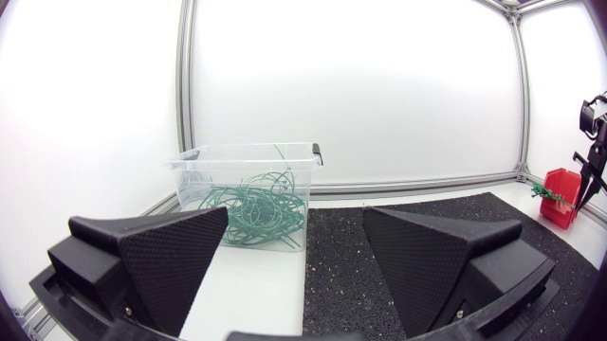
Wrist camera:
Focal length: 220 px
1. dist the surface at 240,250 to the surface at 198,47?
In the real scene, the surface at 240,250 and the surface at 198,47 are separated by 59.9 centimeters, point to point.
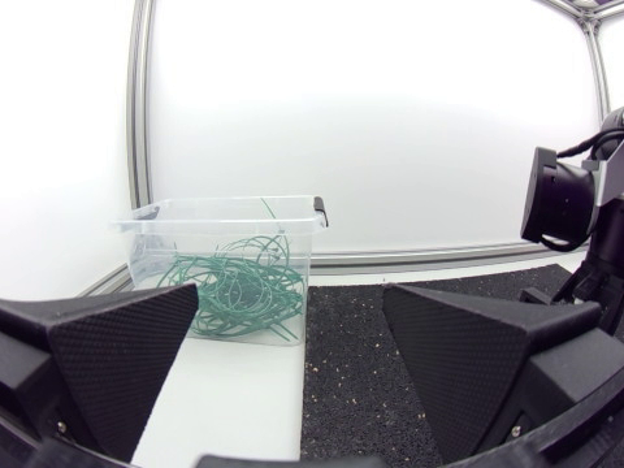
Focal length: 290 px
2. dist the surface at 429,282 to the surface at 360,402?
In the real scene, the surface at 429,282 and the surface at 360,402 are separated by 32.1 centimeters, point to point.
